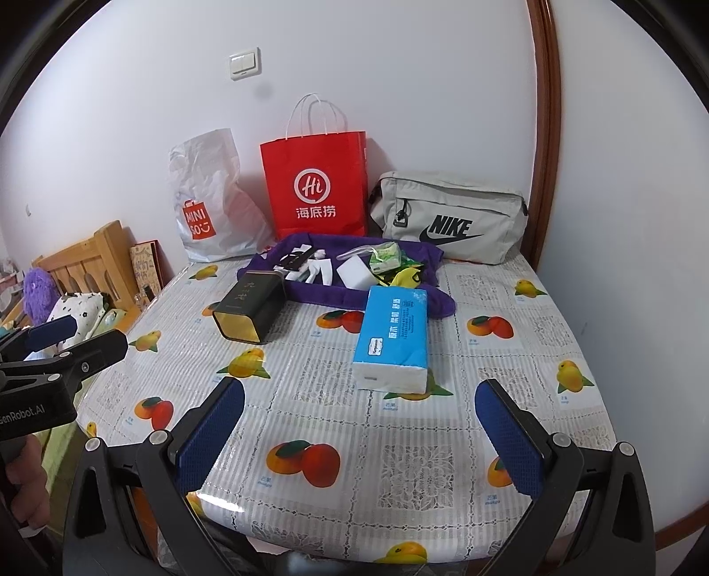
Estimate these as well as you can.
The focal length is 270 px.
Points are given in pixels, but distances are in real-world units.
1. Between pixel (368, 223) and pixel (582, 335), what's the distance? No need to be exact.
Roughly 62 centimetres.
2. What's the as-the-crow-flies distance from pixel (386, 340) to pixel (387, 183)? No need to be exact.
Roughly 40 centimetres.
3. What depth does the camera see pixel (368, 223) at? No need to be exact.
Roughly 69 centimetres.
4. Does pixel (387, 183) appear closer to the camera than pixel (417, 332) in this picture? (yes/no)
No.
5. depth of pixel (225, 99)
No need to be exact.
Roughly 53 centimetres.
6. Report the point-to-point distance between pixel (545, 212) and pixel (225, 99). No need to be exact.
Roughly 95 centimetres.
7. What's the range from the camera to pixel (582, 335)? No need to be exact.
Roughly 50 centimetres.
8. Is pixel (386, 340) further back in the scene than pixel (545, 212)? (yes/no)
No.
